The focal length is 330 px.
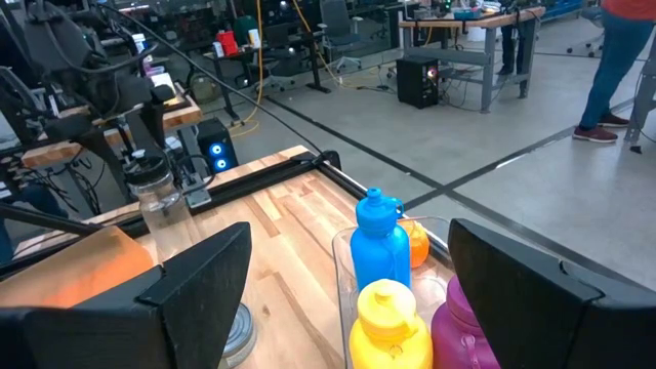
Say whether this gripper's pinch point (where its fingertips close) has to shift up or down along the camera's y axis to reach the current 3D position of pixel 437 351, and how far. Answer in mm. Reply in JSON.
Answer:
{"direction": "down", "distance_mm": 138}

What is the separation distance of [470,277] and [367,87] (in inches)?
184.88

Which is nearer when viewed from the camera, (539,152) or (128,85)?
(128,85)

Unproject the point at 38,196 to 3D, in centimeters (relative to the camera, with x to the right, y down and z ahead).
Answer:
(-131.4, 5.2, 151.6)

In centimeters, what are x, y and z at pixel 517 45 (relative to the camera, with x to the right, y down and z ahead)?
(179.1, -130.5, 311.1)

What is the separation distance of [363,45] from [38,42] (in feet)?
15.389

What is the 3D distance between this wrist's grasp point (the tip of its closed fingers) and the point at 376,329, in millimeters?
205

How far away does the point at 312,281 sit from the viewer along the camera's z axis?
552mm

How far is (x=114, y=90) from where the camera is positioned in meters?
0.443

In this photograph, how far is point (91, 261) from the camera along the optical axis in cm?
64.2

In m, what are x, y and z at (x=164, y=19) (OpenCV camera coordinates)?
(-1.688, -1.726, 3.475)

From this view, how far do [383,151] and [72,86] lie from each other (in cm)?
267.7

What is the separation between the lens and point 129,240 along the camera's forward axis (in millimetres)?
629

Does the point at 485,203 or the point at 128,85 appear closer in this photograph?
the point at 128,85

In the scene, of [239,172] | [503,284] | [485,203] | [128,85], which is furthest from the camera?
[485,203]

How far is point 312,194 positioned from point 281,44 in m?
3.430

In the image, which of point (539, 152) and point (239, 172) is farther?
point (539, 152)

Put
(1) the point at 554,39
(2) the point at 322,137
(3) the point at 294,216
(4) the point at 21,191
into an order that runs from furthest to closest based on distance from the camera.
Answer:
(1) the point at 554,39
(2) the point at 322,137
(4) the point at 21,191
(3) the point at 294,216

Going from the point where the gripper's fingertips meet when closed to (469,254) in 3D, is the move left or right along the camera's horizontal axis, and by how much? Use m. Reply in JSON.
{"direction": "right", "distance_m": 0.030}

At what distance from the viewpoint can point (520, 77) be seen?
3189 mm

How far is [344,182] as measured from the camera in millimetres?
794

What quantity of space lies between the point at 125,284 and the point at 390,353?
274 millimetres

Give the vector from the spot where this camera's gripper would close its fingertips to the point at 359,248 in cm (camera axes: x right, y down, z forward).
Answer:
(2.9, 5.7, 29.2)

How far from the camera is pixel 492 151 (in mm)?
2669

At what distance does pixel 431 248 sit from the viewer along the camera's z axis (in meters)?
0.564

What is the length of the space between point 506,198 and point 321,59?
125.71 inches

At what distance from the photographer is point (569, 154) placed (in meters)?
2.461
